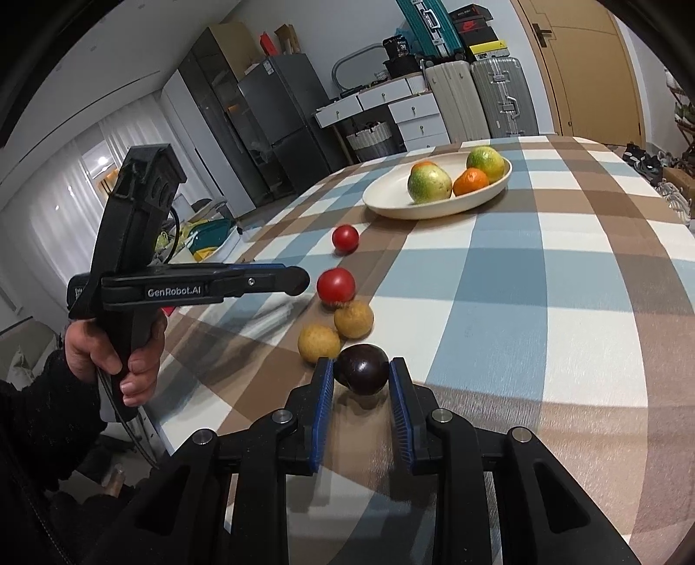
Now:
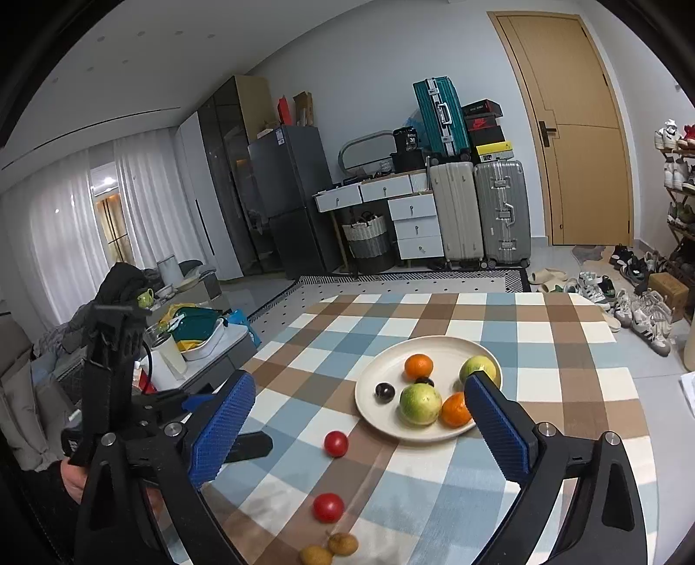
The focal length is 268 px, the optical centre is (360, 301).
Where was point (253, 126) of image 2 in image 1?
[238, 65]
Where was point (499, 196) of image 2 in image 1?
[500, 90]
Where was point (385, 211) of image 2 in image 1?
[387, 117]
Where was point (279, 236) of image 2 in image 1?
[285, 159]
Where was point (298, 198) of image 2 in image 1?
[298, 119]
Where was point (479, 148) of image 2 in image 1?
[472, 48]
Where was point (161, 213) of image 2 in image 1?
hidden
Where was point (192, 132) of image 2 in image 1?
[178, 89]
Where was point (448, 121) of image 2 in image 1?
[437, 25]
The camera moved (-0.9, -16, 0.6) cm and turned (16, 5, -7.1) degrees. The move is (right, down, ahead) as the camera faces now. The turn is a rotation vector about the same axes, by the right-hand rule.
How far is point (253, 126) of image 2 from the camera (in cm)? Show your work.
In image 1: (238, 65)
Lens distortion: too large to triangulate
Depth: about 211.6 cm
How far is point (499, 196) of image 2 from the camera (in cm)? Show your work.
In image 1: (500, 90)
Lens distortion: too large to triangulate
Depth: about 145.4 cm
